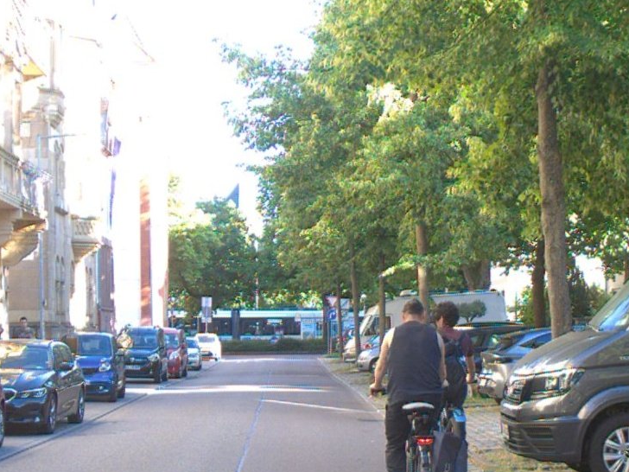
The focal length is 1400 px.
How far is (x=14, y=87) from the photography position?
32.2 m

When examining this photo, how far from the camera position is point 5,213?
3267 centimetres

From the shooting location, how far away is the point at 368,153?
83.3 feet

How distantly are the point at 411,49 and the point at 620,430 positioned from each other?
4.92 m

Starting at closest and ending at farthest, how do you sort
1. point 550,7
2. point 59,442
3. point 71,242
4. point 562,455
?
point 562,455, point 550,7, point 59,442, point 71,242

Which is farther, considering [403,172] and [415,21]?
[403,172]

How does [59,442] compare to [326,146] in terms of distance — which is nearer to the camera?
[59,442]

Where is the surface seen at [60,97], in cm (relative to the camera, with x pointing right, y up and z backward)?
(-806, 418, -4467)

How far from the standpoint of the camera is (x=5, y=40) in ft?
102

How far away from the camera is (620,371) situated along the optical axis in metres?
12.8

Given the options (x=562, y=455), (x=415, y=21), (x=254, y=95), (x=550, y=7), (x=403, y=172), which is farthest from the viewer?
(x=254, y=95)

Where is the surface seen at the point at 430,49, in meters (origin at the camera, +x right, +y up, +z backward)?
(1.45, 2.22, -17.66)

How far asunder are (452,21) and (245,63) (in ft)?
42.7

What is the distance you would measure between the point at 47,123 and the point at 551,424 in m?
33.5

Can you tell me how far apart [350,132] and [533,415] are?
52.0ft

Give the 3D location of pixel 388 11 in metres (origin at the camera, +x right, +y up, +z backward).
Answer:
(0.82, 2.36, -15.64)

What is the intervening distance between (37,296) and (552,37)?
106ft

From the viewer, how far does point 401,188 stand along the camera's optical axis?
25469 millimetres

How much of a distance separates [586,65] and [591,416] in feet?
13.1

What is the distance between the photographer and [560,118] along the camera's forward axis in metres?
17.1

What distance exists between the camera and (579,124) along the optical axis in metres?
17.9

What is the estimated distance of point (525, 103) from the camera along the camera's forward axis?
18699 millimetres

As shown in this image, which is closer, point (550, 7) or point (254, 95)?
point (550, 7)
